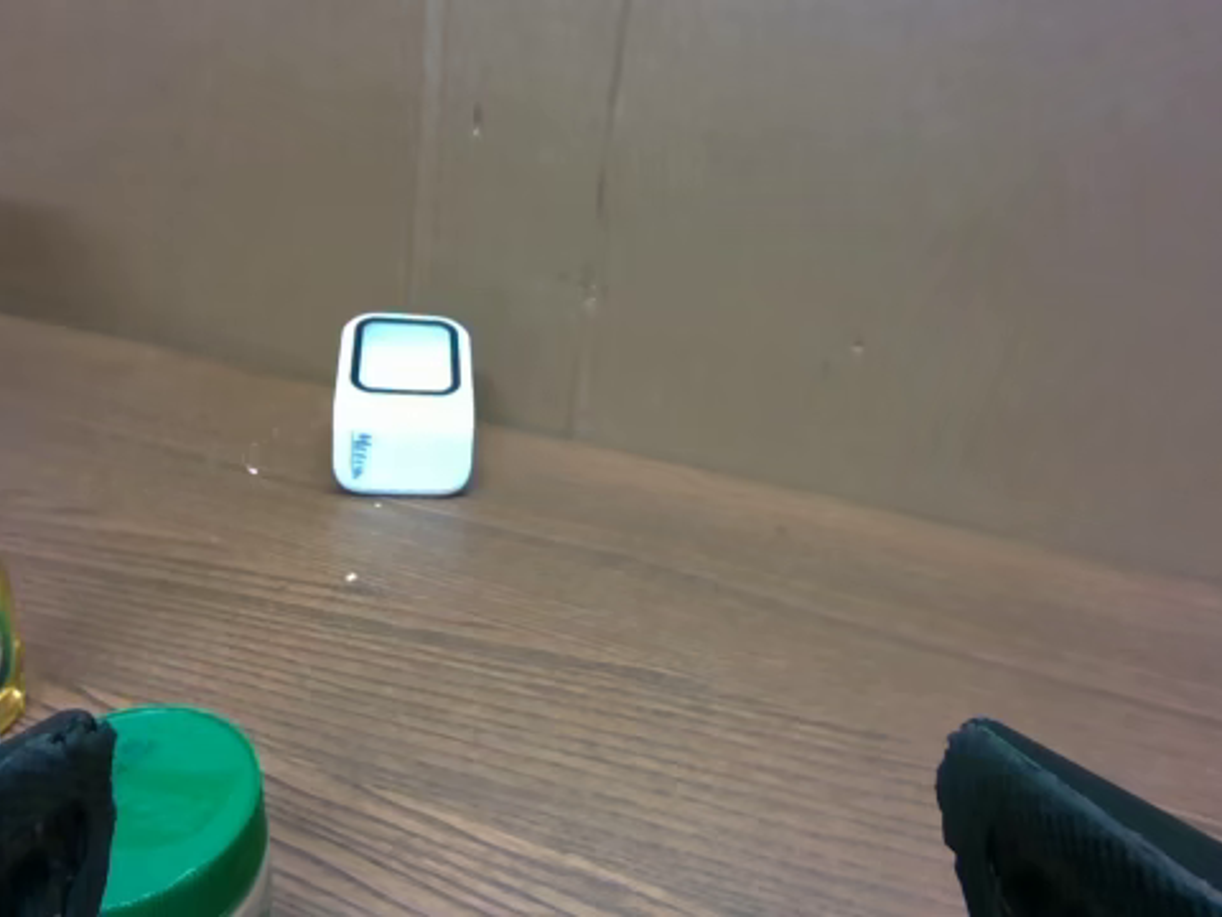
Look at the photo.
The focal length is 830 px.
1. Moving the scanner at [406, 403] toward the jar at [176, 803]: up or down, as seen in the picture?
down
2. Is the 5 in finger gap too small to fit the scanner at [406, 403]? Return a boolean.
false
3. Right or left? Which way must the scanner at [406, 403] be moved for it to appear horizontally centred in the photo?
right
